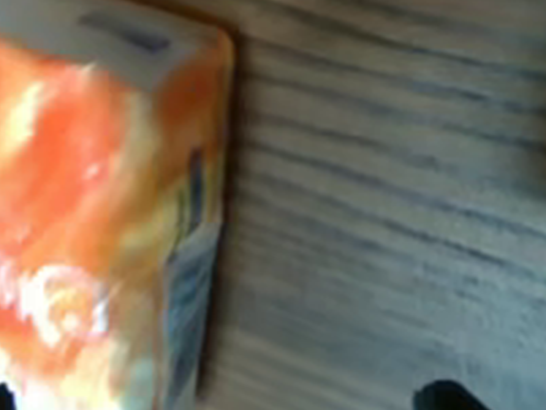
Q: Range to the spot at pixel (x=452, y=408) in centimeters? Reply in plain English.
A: The spot at pixel (x=452, y=408) sits 9 centimetres from the camera.
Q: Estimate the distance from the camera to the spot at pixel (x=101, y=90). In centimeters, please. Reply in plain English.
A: The spot at pixel (x=101, y=90) appears at a camera distance of 10 centimetres.
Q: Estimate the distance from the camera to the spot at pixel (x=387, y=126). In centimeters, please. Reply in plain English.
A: The camera sees the spot at pixel (x=387, y=126) at a depth of 12 centimetres.
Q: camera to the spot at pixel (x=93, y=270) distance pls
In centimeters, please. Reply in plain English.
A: Relative to the camera, the spot at pixel (x=93, y=270) sits at a depth of 11 centimetres.
